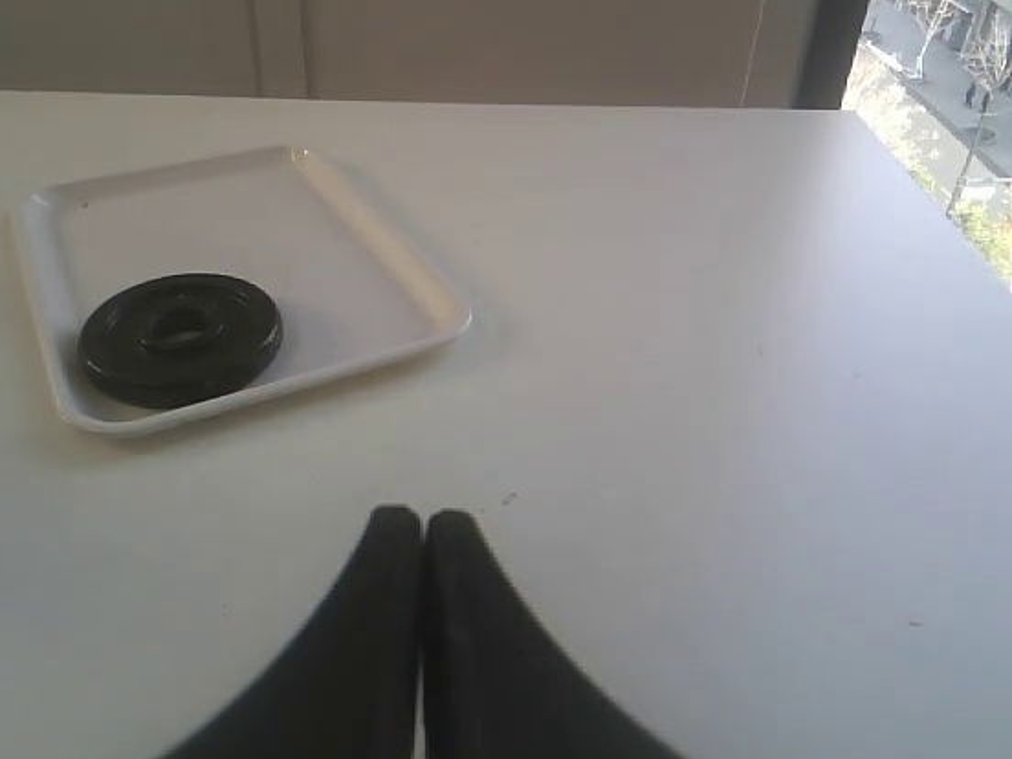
Turning the picture 90 degrees clockwise into portrait, which half would hold the dark disc, the top or bottom?
top
If only the left half of the picture were blacked out, would the dark disc be mostly blacked out too?
yes
If the white tray at pixel 272,219 were nudged away from the picture's centre line, which way would it travel, left or right?
left
